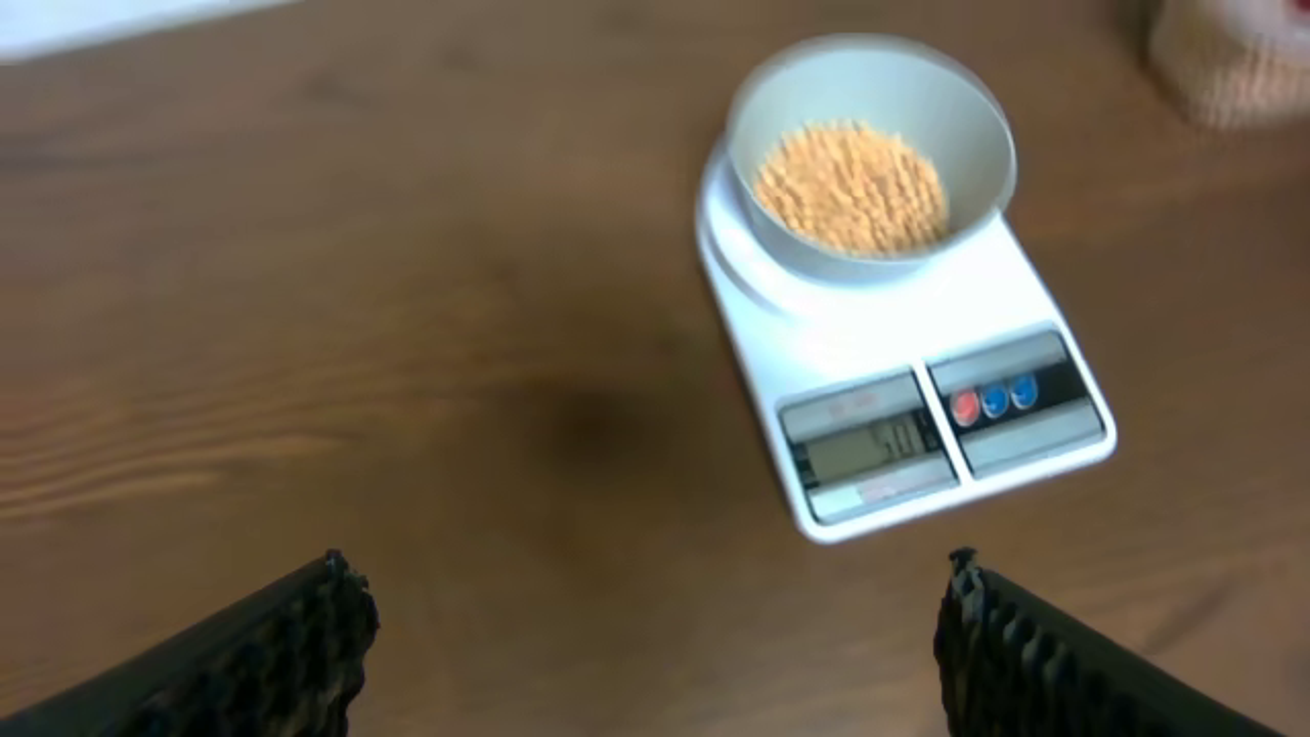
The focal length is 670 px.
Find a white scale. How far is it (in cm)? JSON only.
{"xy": [926, 392], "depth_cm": 30.4}
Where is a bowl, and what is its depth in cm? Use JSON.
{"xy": [875, 80], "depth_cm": 31.9}
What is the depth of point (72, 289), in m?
0.374
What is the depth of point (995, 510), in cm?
29.9
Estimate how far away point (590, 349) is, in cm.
34.3
